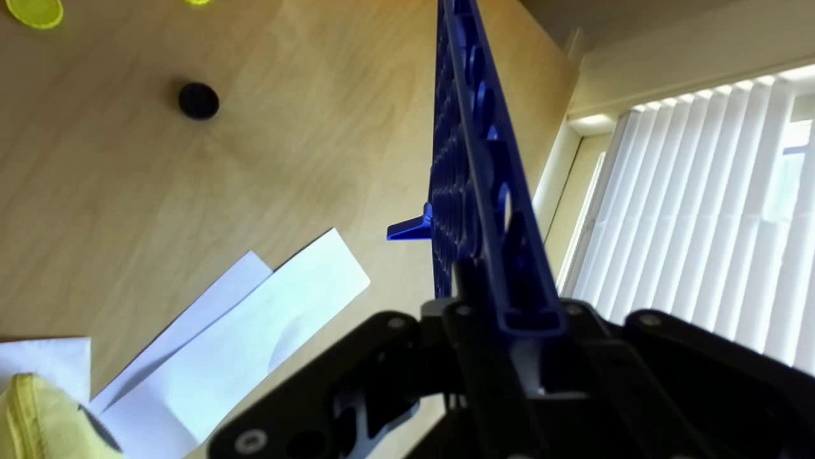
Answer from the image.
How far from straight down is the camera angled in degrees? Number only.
35
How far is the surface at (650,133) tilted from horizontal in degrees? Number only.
88
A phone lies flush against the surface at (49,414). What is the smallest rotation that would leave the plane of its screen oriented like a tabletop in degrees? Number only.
31
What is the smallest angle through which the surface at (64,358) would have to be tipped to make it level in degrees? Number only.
8
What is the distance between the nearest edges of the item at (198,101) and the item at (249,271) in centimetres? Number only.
12.5
